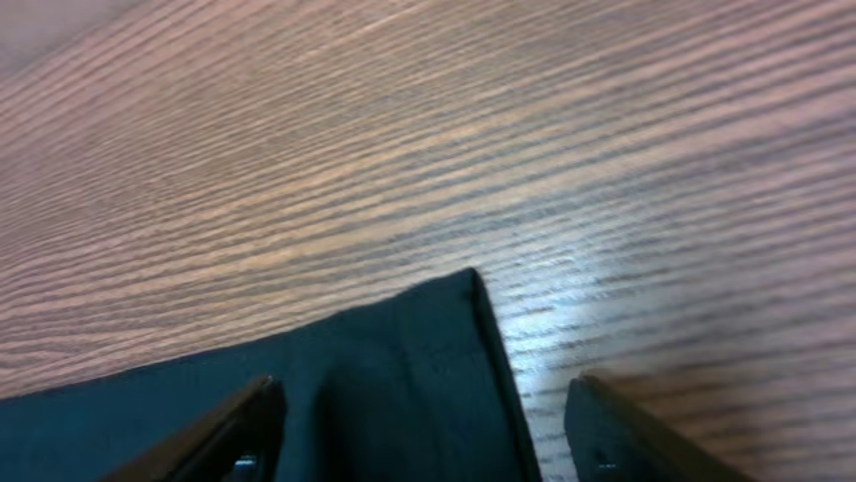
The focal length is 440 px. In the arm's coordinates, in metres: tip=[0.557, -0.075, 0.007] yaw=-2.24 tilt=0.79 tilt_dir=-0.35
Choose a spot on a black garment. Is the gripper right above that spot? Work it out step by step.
Black garment: pixel (393, 372)
Spot straight below the gripper: (443, 396)
Gap right in the image ≈ -0.014 m
Gap up in the image ≈ 0.005 m
Image right, in the arm's axes = (cos(yaw), sin(yaw)) = (cos(-2.24), sin(-2.24)) = (-0.620, -0.784)
Image up, in the arm's axes = (-sin(yaw), cos(yaw)) = (0.784, -0.620)
Move = gap right × image right + gap up × image up = -0.014 × (-0.620, -0.784) + 0.005 × (0.784, -0.620) = (0.013, 0.008) m
Target = tip + move = (0.557, -0.075) + (0.013, 0.008) = (0.570, -0.067) m
Distance to move = √(0.013² + 0.008²) = 0.015 m
Lined up (within 0.02 m)? 0.015 < 0.02, so yes
